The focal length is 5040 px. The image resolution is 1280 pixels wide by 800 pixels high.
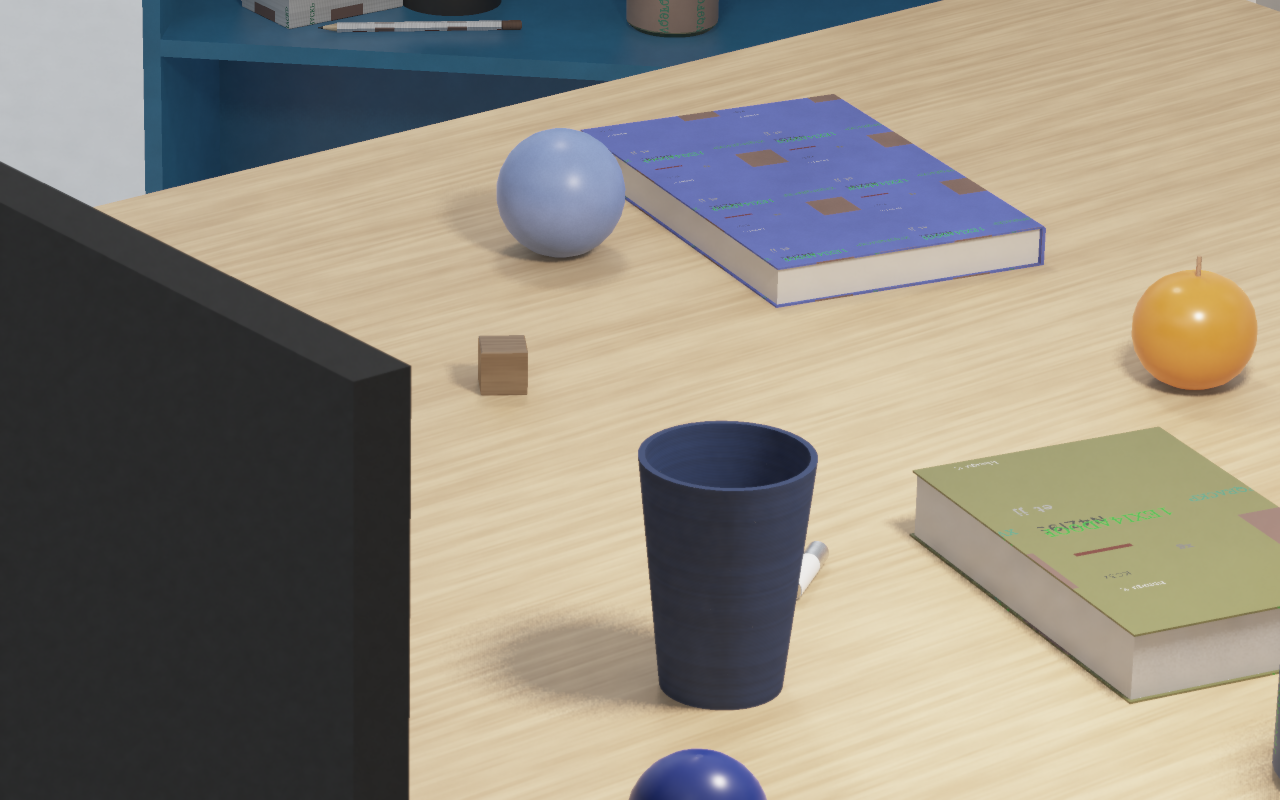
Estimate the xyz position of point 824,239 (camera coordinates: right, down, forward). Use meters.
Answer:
(0.094, -0.082, 2.579)

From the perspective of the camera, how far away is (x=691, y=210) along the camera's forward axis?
2.62 m

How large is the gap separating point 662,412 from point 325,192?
34.8 centimetres

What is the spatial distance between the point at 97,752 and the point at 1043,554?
0.74m

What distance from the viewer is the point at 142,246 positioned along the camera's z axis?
4.849 feet

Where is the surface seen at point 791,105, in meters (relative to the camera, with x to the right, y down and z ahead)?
(0.083, -0.162, 2.773)

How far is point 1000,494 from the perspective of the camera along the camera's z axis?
7.383 ft

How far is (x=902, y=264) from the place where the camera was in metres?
2.57

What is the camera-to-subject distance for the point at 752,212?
2613 millimetres

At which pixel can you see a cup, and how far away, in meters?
[724,556], 2.078 meters

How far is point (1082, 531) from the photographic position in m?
2.21

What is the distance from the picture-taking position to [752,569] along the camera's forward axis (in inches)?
82.01

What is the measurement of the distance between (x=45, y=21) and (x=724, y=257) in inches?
124.33

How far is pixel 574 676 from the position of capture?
2.14 m

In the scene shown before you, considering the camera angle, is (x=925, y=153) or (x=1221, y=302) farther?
(x=925, y=153)

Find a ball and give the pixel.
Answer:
(560, 192)

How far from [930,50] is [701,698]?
0.90 m

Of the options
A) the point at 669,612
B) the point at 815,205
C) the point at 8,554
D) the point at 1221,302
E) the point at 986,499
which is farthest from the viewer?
the point at 815,205

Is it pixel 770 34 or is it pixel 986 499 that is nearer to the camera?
pixel 986 499
